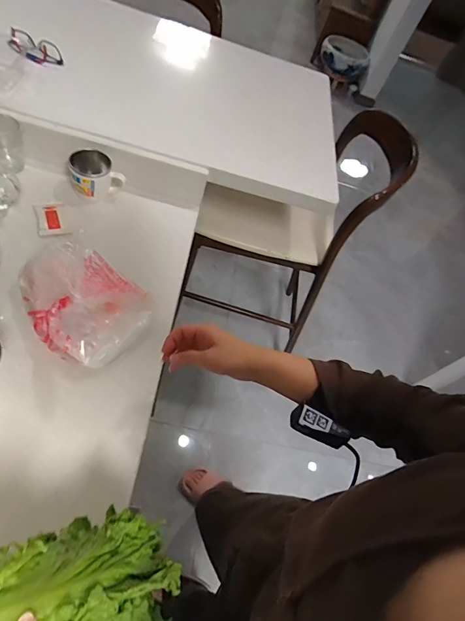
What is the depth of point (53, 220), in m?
0.716
